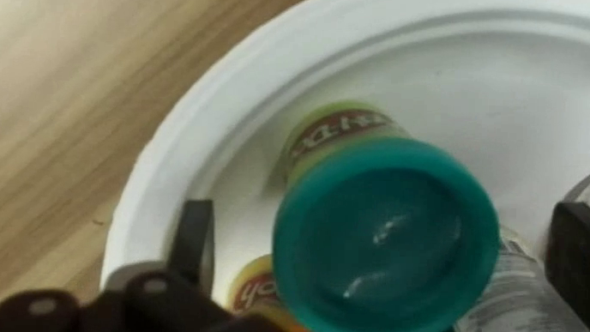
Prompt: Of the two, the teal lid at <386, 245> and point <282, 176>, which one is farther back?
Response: point <282, 176>

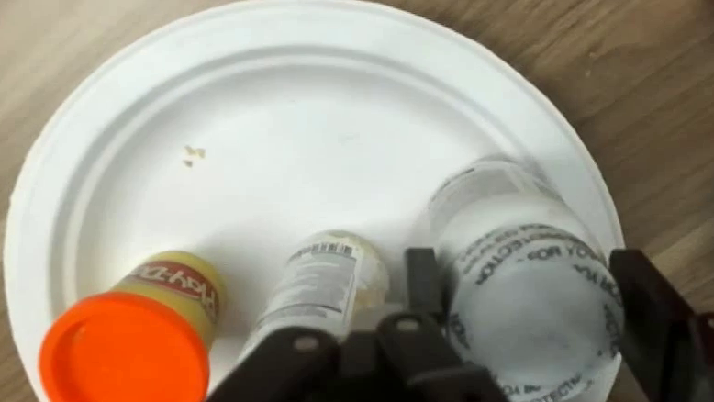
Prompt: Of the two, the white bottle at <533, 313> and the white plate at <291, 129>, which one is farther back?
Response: the white plate

